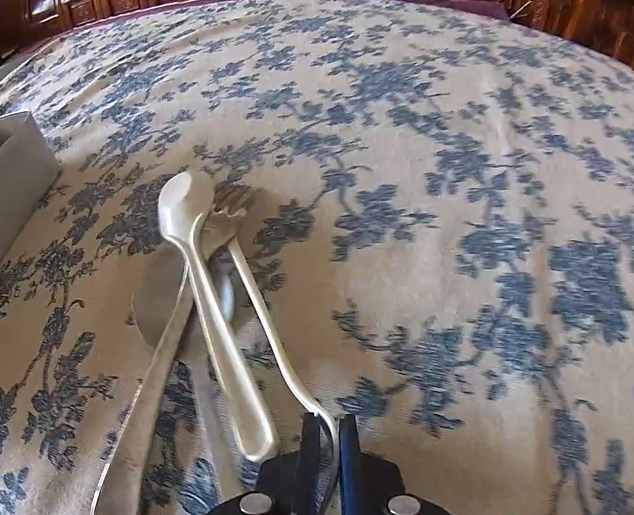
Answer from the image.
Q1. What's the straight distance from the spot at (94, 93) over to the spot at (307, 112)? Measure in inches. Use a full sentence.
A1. The distance separating the spot at (94, 93) and the spot at (307, 112) is roughly 9.6 inches.

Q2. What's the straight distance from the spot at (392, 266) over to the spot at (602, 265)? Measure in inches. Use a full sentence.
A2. The distance separating the spot at (392, 266) and the spot at (602, 265) is roughly 4.5 inches.

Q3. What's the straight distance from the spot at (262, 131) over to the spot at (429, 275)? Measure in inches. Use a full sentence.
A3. The distance separating the spot at (262, 131) and the spot at (429, 275) is roughly 5.6 inches.

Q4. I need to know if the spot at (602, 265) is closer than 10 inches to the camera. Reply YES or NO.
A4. YES

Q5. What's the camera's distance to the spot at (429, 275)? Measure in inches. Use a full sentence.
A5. Relative to the camera, the spot at (429, 275) sits at a depth of 6.5 inches.

